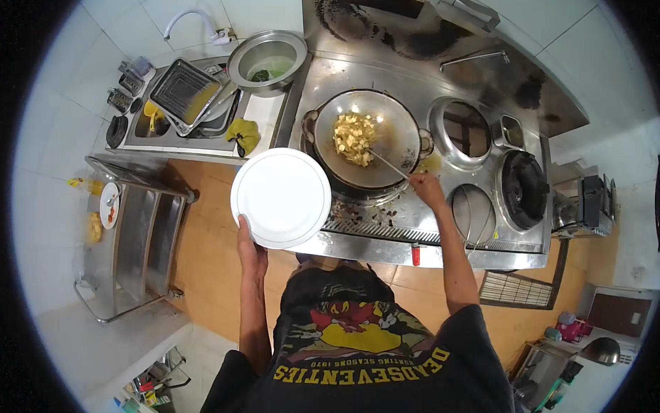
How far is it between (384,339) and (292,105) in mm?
713

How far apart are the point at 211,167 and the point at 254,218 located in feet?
3.588

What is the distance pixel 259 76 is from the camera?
2.342 ft

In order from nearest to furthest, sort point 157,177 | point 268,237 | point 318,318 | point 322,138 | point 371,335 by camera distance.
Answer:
point 371,335 < point 318,318 < point 268,237 < point 322,138 < point 157,177

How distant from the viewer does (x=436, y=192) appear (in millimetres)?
461

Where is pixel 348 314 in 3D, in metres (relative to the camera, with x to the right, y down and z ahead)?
(0.034, 0.209, 0.382)

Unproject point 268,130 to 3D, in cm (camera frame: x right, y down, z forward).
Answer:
(-23.3, -27.9, 74.6)

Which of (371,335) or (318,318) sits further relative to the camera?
(318,318)

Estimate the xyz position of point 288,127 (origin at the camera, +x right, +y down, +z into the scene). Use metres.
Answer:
(-0.142, -0.264, 0.682)

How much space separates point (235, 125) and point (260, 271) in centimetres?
57.5

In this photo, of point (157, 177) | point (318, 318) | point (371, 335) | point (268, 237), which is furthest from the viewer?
point (157, 177)

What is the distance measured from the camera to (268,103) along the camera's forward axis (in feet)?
2.469

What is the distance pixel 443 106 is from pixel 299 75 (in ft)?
1.832

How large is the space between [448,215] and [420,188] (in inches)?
4.28

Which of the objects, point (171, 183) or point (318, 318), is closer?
point (318, 318)

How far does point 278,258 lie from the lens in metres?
1.470

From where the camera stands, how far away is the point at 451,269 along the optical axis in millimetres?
373

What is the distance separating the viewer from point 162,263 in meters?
1.106

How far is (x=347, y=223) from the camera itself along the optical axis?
0.689 metres

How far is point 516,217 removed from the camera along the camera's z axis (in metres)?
0.665

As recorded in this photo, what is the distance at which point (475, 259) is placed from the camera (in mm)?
651

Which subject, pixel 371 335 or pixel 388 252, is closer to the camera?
pixel 371 335

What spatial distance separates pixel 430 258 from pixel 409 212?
174mm
